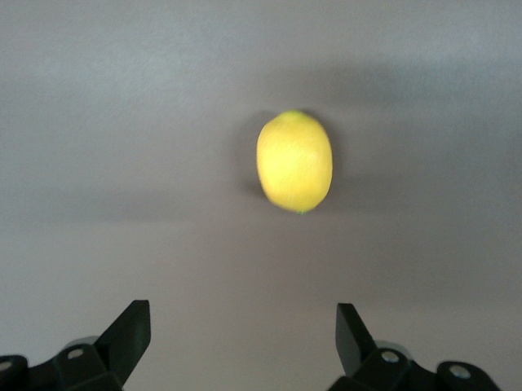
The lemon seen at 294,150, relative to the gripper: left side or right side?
right
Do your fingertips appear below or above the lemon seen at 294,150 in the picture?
below
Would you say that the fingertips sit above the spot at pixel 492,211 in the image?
no
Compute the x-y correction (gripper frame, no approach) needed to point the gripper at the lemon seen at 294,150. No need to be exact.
right 3 cm, up 9 cm
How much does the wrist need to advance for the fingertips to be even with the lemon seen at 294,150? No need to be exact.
8 cm
